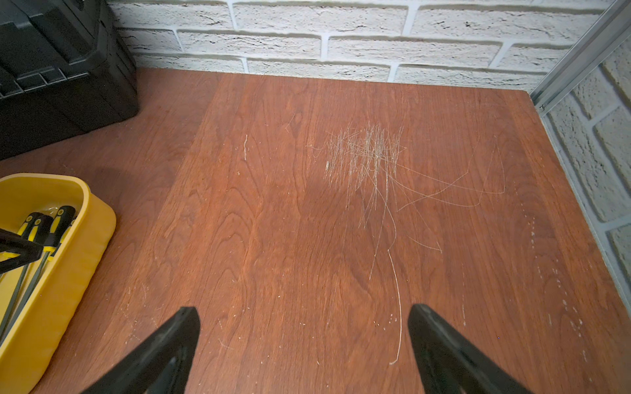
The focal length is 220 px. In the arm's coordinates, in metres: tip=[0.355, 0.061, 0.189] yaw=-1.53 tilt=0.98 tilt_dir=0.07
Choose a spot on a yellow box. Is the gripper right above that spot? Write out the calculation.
Yellow box: pixel (53, 302)
Where the gripper would land: (311, 326)
Offset right in the picture ~ -0.265 m
Offset up in the picture ~ 0.016 m
Picture right, in the arm's axes = (cos(yaw), sin(yaw)) = (cos(-1.53), sin(-1.53)) = (0.041, -0.999)
Picture up, in the arm's axes = (-sin(yaw), cos(yaw)) = (0.999, 0.041)
Move = offset right * picture right + offset up * picture up = -0.265 * (0.041, -0.999) + 0.016 * (0.999, 0.041) = (0.005, 0.265) m
New position = tip + move = (0.355, 0.061) + (0.005, 0.265) = (0.360, 0.326) m
Length of the move = sqrt(0.005**2 + 0.265**2) = 0.265 m
Lined up (within 0.02 m)? 0.265 >= 0.02, so no
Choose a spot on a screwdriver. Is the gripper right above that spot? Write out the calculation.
Screwdriver: pixel (62, 222)
Where the gripper would land: (311, 326)
Offset right in the picture ~ -0.317 m
Offset up in the picture ~ 0.103 m
Picture right, in the arm's axes = (cos(yaw), sin(yaw)) = (cos(-1.53), sin(-1.53)) = (0.041, -0.999)
Picture up, in the arm's axes = (-sin(yaw), cos(yaw)) = (0.999, 0.041)
Move = offset right * picture right + offset up * picture up = -0.317 * (0.041, -0.999) + 0.103 * (0.999, 0.041) = (0.090, 0.321) m
New position = tip + move = (0.355, 0.061) + (0.090, 0.321) = (0.445, 0.382) m
Length of the move = sqrt(0.090**2 + 0.321**2) = 0.333 m
Lined up (within 0.02 m)? 0.333 >= 0.02, so no
